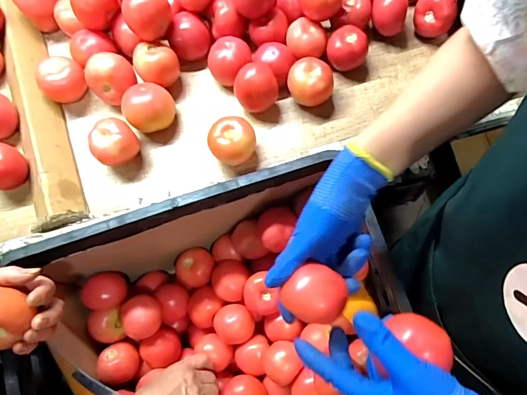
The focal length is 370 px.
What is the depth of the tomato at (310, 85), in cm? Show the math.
Edges: (310, 56), (310, 108)
Actual size ≈ 7.8 cm
Apparent size = 108 - 56 = 52 px
Distance from the camera = focal length × actual size / apparent size = 370 × 7.8 / 52 = 55.5 cm
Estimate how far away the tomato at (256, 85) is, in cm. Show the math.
Edges: (256, 61), (256, 115)
Actual size ≈ 8.0 cm
Apparent size = 115 - 61 = 54 px
Distance from the camera = focal length × actual size / apparent size = 370 × 8.0 / 54 = 54.8 cm
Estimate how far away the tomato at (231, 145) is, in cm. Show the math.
Edges: (232, 116), (232, 168)
Actual size ≈ 7.7 cm
Apparent size = 168 - 116 = 52 px
Distance from the camera = focal length × actual size / apparent size = 370 × 7.7 / 52 = 54.8 cm
